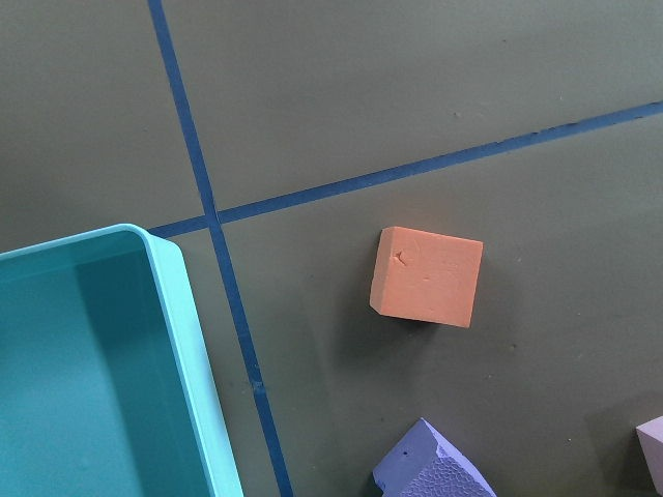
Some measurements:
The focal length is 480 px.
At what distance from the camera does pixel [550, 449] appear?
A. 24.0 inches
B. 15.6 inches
B. 15.6 inches
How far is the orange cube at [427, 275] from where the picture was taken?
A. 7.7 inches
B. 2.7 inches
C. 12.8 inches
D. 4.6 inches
C. 12.8 inches
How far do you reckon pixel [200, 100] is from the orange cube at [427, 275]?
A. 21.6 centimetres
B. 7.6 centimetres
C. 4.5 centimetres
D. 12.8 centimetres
A. 21.6 centimetres
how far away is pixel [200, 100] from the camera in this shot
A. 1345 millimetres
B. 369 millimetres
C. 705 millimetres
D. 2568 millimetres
B. 369 millimetres
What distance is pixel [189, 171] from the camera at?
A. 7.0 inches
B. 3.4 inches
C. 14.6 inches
C. 14.6 inches
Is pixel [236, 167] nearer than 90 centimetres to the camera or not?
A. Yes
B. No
A. Yes
